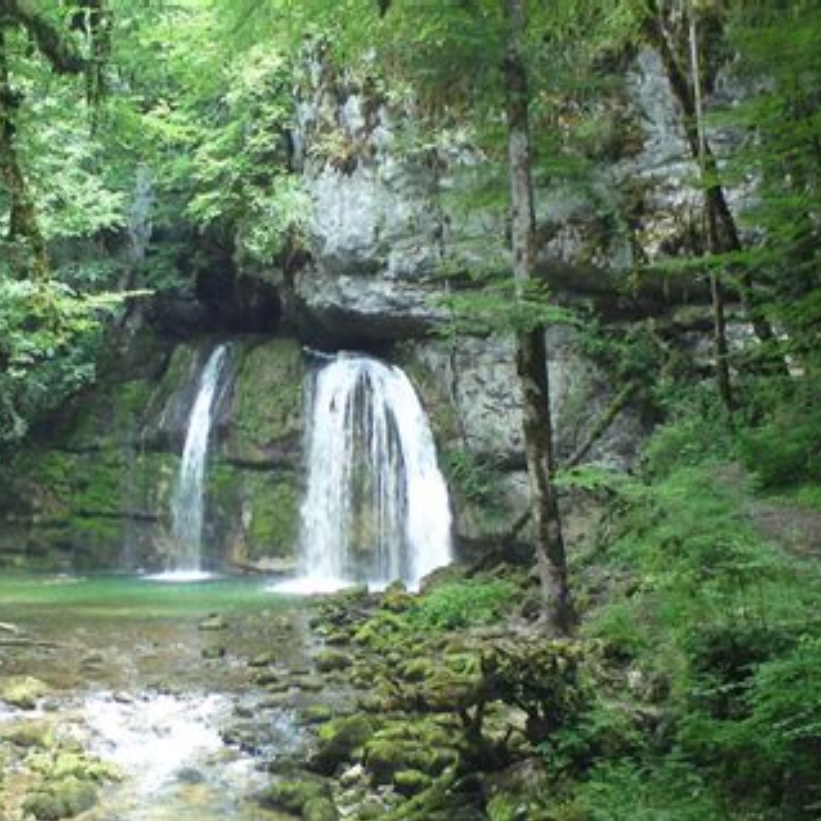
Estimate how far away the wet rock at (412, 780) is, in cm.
694.5
